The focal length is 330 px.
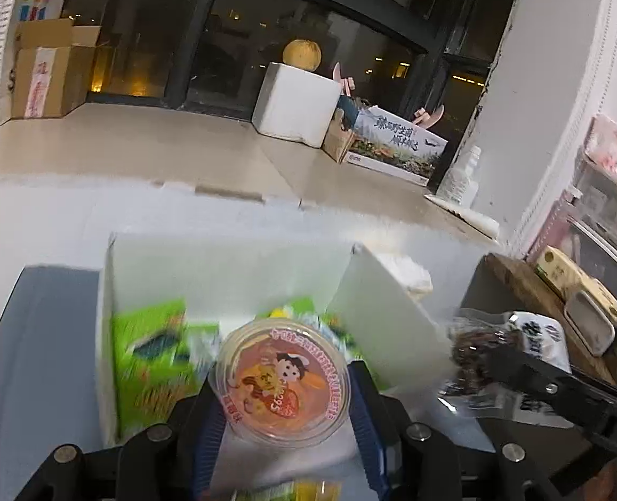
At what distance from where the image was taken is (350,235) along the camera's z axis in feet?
1.63

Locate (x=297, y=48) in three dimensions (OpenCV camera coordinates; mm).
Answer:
(-18, -493, 686)

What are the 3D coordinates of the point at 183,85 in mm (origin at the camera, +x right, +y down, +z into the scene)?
(-321, -449, 751)

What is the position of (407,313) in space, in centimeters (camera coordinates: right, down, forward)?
(10.7, 6.5, 33.5)

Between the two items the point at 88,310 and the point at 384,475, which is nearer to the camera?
the point at 384,475

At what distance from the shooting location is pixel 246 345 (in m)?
0.11

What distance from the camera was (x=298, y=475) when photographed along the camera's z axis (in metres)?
0.24

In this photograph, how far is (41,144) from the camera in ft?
1.16

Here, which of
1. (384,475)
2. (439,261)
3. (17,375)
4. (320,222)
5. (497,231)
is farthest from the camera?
(497,231)

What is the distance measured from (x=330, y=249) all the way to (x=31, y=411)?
36.9cm

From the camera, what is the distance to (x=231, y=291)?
35.5 centimetres

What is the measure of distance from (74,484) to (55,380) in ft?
0.86

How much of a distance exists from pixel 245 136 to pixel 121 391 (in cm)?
58.6

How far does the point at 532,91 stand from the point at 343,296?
72.5cm

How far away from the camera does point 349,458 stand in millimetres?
271

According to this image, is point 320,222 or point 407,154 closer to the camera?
point 320,222

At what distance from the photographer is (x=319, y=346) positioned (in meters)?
0.12

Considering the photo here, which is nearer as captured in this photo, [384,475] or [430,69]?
[384,475]

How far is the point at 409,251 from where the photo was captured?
1.861 feet

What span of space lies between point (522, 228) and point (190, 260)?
0.73 m

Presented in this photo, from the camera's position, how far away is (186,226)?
39.1 centimetres

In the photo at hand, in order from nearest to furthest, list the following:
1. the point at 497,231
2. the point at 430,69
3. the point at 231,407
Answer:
the point at 231,407
the point at 497,231
the point at 430,69

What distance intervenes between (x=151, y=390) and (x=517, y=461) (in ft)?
0.83
